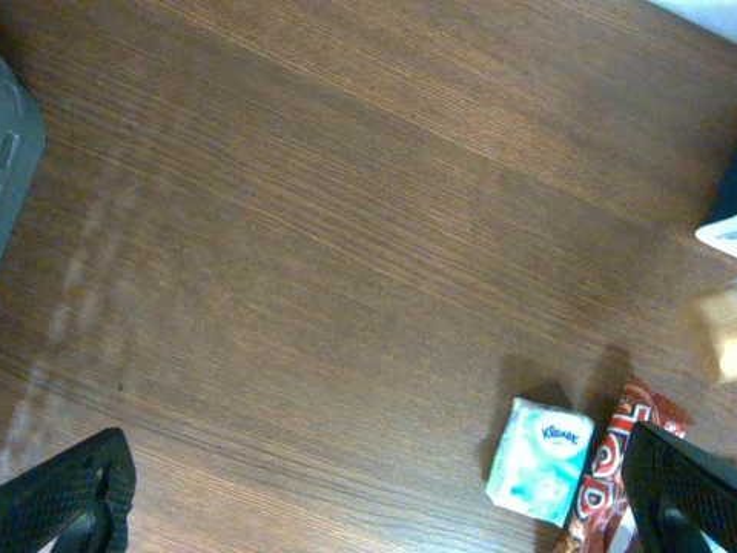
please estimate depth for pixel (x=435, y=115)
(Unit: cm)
Around 34.8 centimetres.
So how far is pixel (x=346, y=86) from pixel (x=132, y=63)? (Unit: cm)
Around 14.5 centimetres.
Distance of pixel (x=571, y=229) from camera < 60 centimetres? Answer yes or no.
Yes.
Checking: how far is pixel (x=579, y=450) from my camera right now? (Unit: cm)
Around 32.9 centimetres.
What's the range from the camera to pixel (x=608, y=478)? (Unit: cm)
Around 33.2 centimetres.
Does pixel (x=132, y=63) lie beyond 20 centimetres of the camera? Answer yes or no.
Yes.
